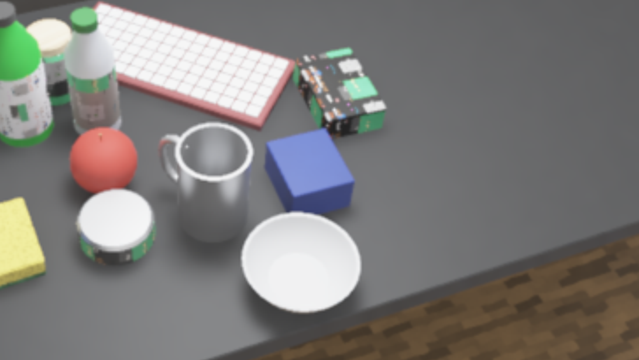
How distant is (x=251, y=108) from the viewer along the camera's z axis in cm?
110.8

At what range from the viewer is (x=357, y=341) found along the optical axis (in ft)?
5.425

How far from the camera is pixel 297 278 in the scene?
3.167 ft

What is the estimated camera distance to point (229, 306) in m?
0.938

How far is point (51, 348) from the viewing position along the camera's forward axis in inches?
34.73

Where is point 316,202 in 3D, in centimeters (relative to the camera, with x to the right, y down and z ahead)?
(-0.5, 2.6, 101.1)

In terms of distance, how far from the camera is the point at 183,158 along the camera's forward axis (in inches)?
37.86

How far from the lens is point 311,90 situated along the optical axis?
43.81 inches

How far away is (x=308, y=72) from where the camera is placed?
1.130m

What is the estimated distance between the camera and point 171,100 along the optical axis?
1119 mm

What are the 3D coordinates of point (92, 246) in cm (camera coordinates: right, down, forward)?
(-24.5, 7.2, 93.1)
